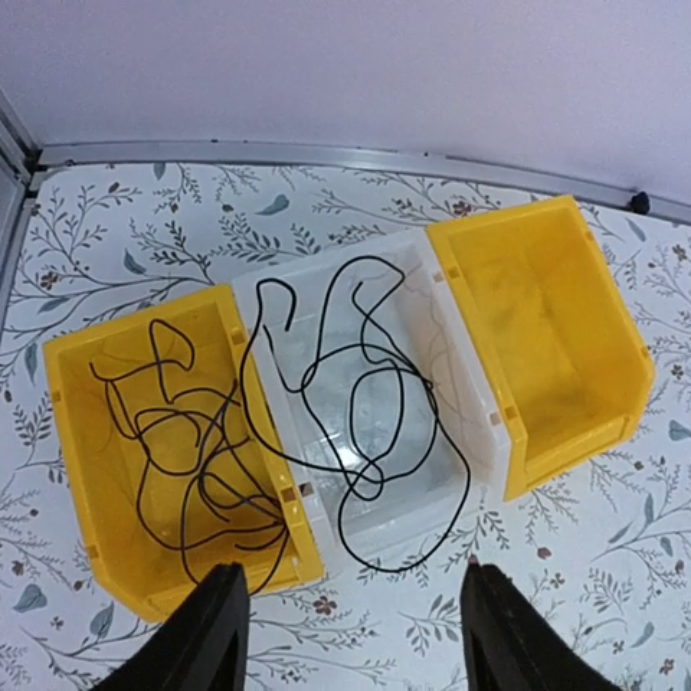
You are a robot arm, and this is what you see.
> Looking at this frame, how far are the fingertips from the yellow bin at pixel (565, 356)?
31.8 centimeters
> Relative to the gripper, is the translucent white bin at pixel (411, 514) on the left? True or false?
false
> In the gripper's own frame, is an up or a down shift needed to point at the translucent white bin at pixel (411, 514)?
down
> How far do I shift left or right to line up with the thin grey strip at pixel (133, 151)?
20.2 centimeters left
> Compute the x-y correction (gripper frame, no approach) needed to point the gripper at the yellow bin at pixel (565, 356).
16.5 centimeters right / 8.1 centimeters down
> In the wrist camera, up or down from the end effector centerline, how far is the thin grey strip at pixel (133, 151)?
7.1 centimeters up
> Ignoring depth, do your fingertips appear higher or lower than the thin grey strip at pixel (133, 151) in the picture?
lower
